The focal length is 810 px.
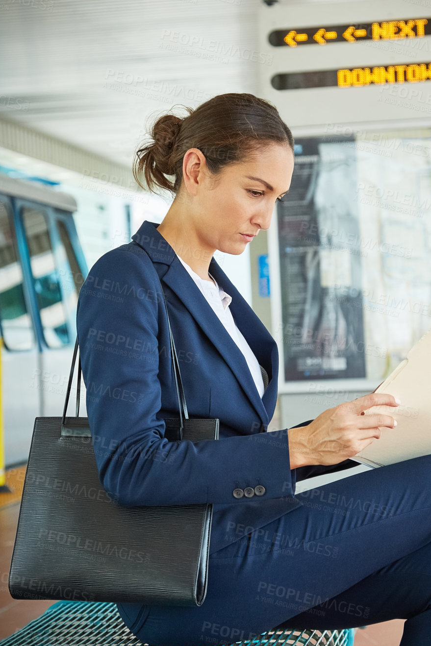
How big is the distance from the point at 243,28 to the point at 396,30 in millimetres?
2609

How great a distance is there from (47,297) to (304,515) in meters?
7.29

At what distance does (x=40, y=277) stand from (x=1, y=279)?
2.42 ft

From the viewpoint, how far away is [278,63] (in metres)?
4.59

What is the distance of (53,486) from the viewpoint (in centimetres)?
132

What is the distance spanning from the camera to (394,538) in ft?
4.27

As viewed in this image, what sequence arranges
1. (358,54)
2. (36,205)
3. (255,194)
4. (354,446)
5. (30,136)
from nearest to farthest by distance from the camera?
(354,446) < (255,194) < (358,54) < (36,205) < (30,136)

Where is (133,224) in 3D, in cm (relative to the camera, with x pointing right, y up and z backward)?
(-165, 198, -1618)

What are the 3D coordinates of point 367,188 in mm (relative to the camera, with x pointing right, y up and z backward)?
(869, 770, -4569)

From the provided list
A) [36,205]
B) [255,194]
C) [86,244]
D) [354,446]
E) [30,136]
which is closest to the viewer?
[354,446]

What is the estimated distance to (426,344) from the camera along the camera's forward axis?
4.04 ft

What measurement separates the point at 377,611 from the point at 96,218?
47.1 ft

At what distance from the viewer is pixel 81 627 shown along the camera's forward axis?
1.60 meters

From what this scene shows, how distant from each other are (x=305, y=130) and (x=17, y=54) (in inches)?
153

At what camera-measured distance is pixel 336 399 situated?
460cm

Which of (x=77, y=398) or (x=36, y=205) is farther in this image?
(x=36, y=205)

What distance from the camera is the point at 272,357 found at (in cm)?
166

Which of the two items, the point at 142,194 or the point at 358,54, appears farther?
the point at 142,194

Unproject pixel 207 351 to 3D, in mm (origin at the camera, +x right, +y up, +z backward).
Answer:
(-15, -51, -1443)

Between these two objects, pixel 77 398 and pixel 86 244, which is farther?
pixel 86 244

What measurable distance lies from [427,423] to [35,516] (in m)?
0.66

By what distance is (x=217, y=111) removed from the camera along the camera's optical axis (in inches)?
60.2

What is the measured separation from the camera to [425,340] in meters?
1.23
